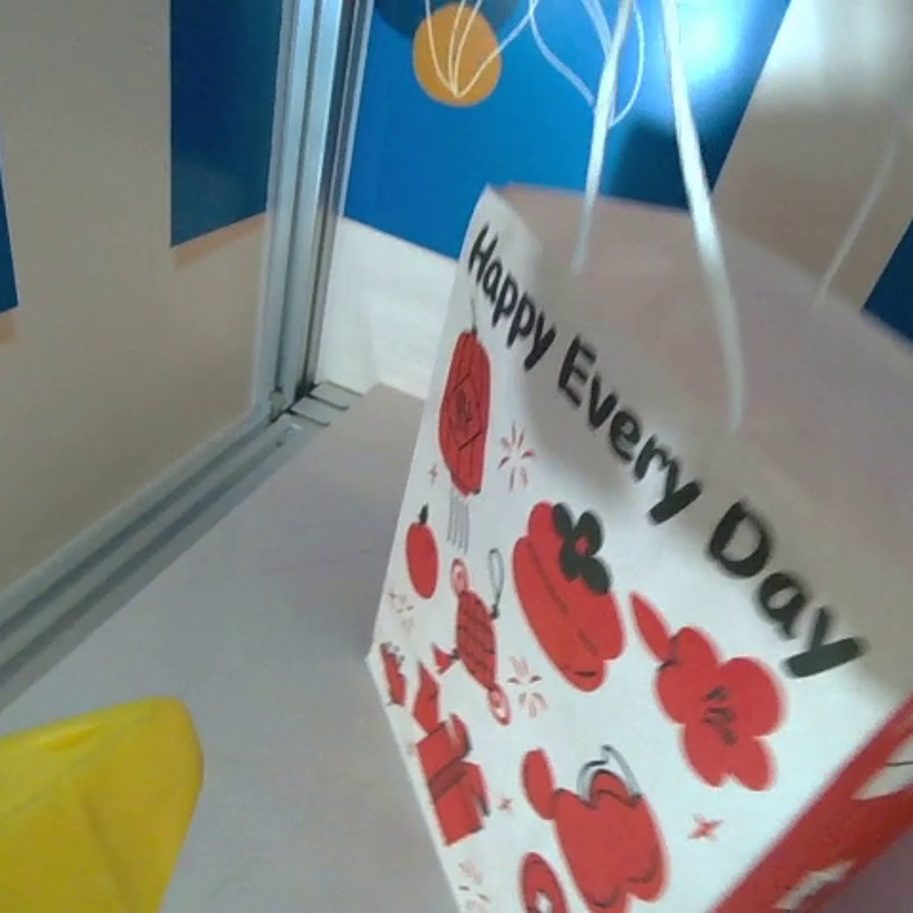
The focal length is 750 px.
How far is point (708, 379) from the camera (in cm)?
18.9
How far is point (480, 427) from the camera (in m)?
0.264
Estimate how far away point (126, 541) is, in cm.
45.3
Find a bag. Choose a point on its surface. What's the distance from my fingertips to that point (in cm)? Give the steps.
Where the fingertips would meet: at (570, 734), depth ≈ 9.4 cm
Bag: at (681, 645), depth ≈ 18.8 cm
Forward = object depth − fingertip depth = 18.8 − 9.4 = 9.4 cm
Right of the fingertips ≈ 2.9 cm
Down from the fingertips ≈ 1.3 cm
Total distance = √(forward² + right² + down²) = √(9.4² + 2.9² + 1.3²) = 9.9 cm
